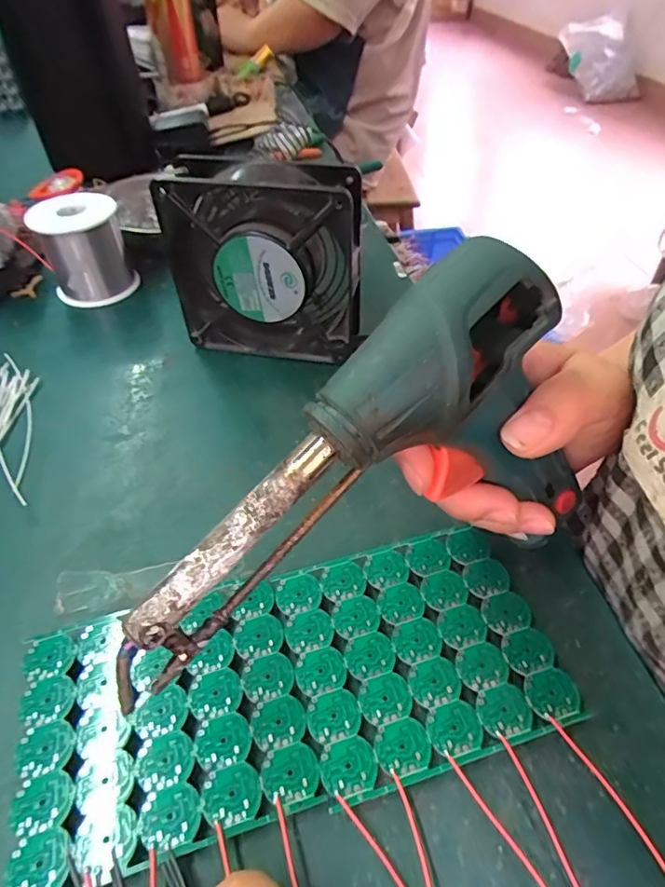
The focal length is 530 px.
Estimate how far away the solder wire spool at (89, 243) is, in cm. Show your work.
Endpoints: (64, 194), (99, 307)
Real size ≈ 9.6 cm
Size in pixels = sqrt((99 - 64)^2 + (307 - 194)^2) = 118 px
Distance from the camera = focal length * real size / size in pixels = 530 * 9.6 / 118 = 43.1 cm
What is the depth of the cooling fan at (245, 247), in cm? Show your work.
Endpoints: (155, 210), (362, 210)
Real size ≈ 13.9 cm
Size in pixels = 362 - 155 = 207 px
Distance from the camera = focal length * real size / size in pixels = 530 * 13.9 / 207 = 35.6 cm
